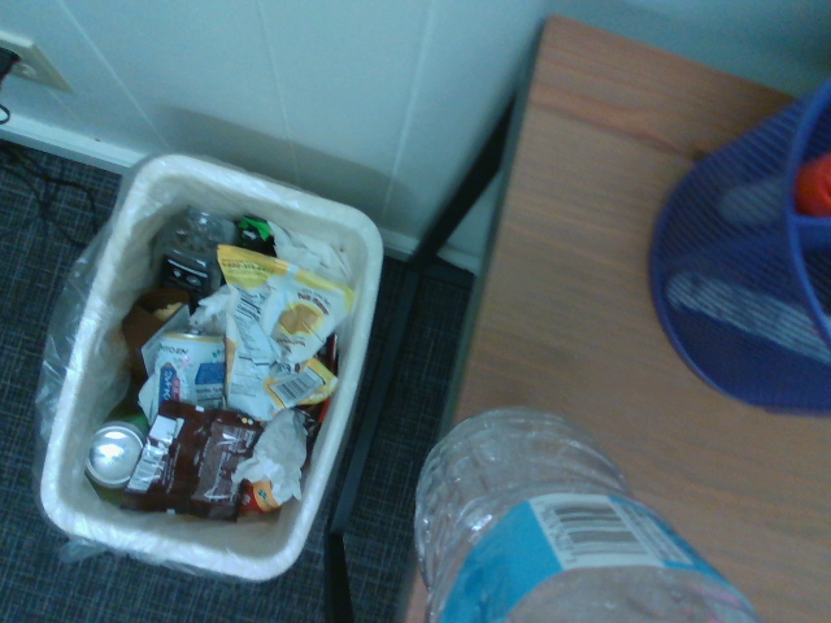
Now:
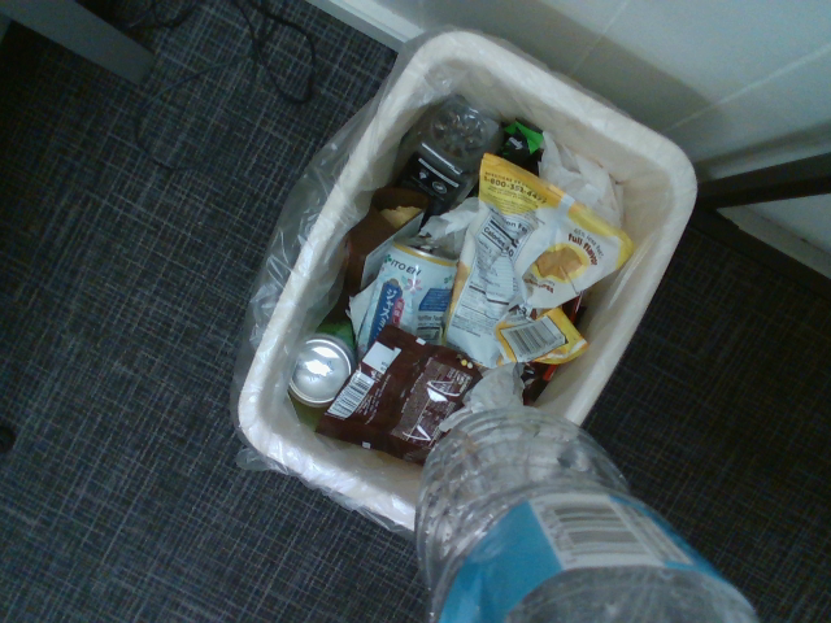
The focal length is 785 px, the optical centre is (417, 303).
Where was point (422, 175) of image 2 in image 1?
[177, 274]
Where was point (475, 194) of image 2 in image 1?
[224, 280]
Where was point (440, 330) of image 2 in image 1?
[223, 399]
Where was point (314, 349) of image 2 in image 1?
[106, 435]
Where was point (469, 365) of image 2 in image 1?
[249, 421]
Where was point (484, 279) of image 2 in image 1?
[248, 347]
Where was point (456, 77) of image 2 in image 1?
[172, 189]
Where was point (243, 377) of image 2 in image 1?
[40, 468]
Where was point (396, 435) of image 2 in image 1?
[198, 498]
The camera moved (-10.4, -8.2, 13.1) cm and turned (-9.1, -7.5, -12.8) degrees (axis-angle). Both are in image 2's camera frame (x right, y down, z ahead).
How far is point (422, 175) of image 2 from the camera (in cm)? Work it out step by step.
In image 1: (177, 274)
Lens distortion: small
With the camera's turn undone = (177, 274) rotated by (9.1, 7.5, 12.8) degrees = (307, 110)
Shift in x = 307 - 422 = -115 px
Pixels from centre = 307 - 417 = -110 px
Depth = (focal length · move right - pixels from centre · move ahead) / shift = (785 · (-10.4) - (-110) · 13.1) / (-115) = (-8164 - (-1441)) / (-115) = -6723 / (-115) = 58.5 cm
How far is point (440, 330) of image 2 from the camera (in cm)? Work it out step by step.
In image 1: (223, 399)
Lens distortion: small
With the camera's turn undone = (223, 399) rotated by (9.1, 7.5, 12.8) degrees = (327, 241)
Shift in x = 327 - 440 = -113 px
Pixels from centre = 327 - 417 = -90 px
Depth = (focal length · move right - pixels from centre · move ahead) / shift = (785 · (-10.4) - (-90) · 13.1) / (-113) = (-8164 - (-1179)) / (-113) = -6985 / (-113) = 61.8 cm
